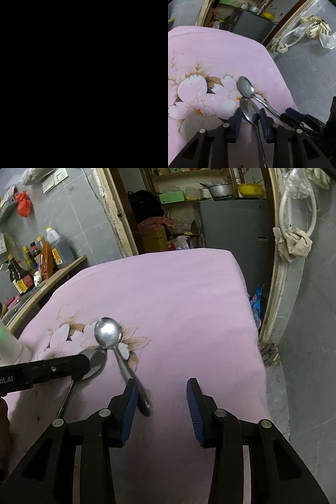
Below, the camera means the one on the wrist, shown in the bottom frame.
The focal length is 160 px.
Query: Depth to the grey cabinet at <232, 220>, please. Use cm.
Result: 70.5
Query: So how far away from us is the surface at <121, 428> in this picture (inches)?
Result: 2.6
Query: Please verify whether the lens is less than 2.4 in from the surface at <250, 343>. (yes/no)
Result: No.
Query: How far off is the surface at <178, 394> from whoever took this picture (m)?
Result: 0.120
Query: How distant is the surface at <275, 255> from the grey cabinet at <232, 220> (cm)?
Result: 37.5
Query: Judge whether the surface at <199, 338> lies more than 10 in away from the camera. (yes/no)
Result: No.
